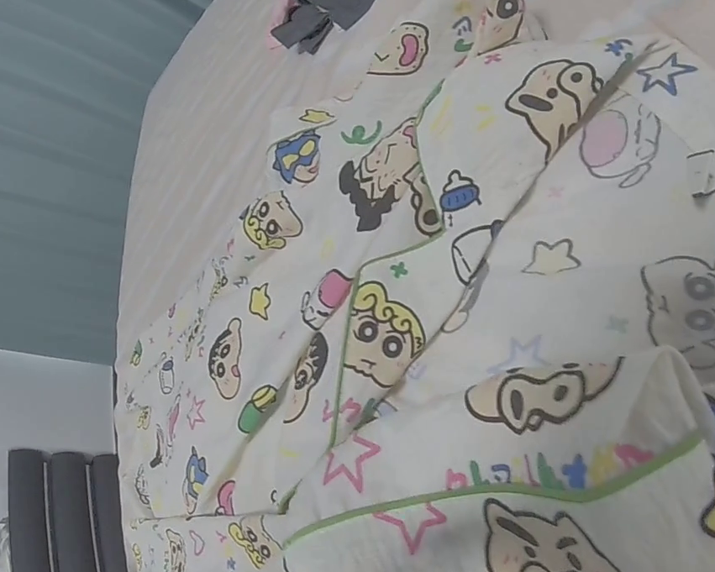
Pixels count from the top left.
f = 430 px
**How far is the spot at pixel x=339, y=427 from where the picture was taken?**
19.0 cm.

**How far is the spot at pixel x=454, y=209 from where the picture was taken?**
19.7 cm.

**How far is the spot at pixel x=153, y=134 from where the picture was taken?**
94.7 cm.

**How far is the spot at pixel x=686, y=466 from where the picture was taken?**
7.0 cm.

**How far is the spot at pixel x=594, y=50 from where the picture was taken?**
16.2 cm.

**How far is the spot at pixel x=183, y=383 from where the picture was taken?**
35.8 cm.

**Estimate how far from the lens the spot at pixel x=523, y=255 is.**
17.4 cm.

